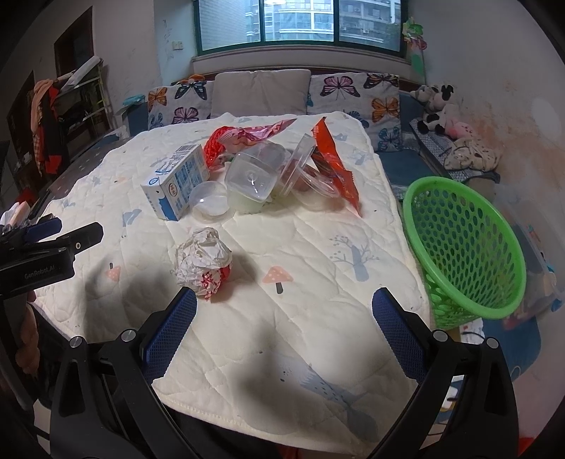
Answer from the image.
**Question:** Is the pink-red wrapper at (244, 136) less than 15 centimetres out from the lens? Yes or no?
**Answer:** No.

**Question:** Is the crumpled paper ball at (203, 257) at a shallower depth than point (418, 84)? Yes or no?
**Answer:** Yes.

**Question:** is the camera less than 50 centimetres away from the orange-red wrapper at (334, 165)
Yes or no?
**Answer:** Yes.

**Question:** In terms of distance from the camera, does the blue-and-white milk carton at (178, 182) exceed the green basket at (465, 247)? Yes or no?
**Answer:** No.

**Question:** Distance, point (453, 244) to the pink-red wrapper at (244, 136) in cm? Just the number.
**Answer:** 46.6

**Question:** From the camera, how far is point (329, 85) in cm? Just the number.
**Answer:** 99.3

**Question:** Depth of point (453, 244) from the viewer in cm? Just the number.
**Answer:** 37.0

